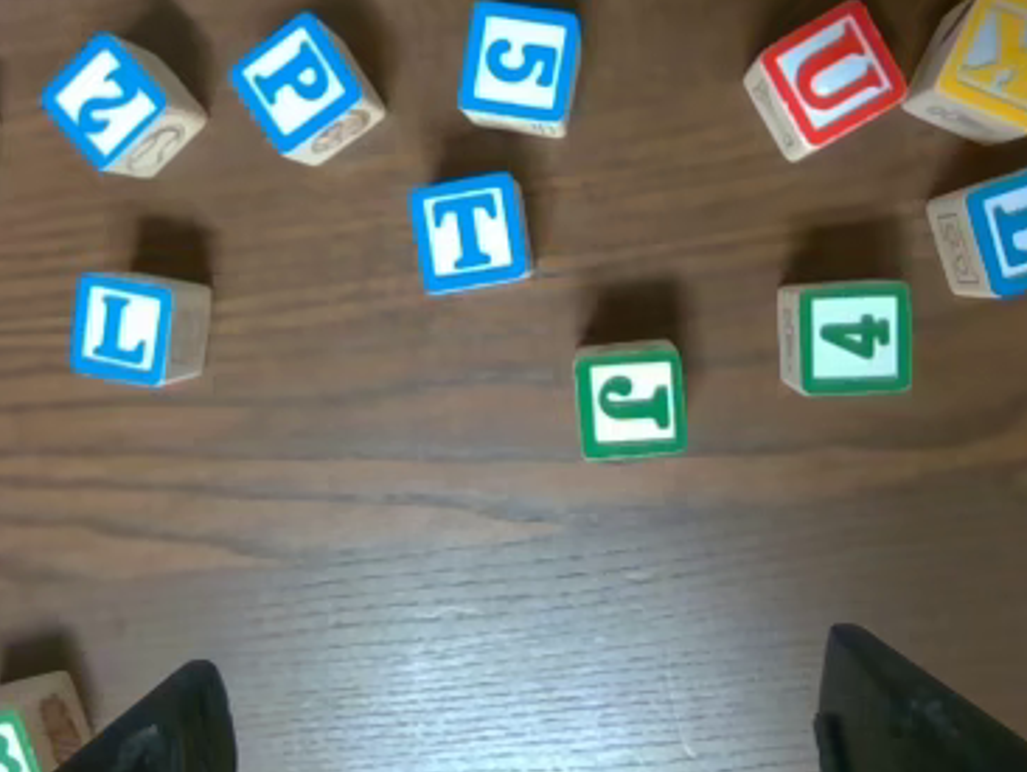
the green block at [629, 374] grasp width (centimetres) = 3
3D distance between the green block at [629, 374] and the green cube at [840, 321] (centimetres) = 6
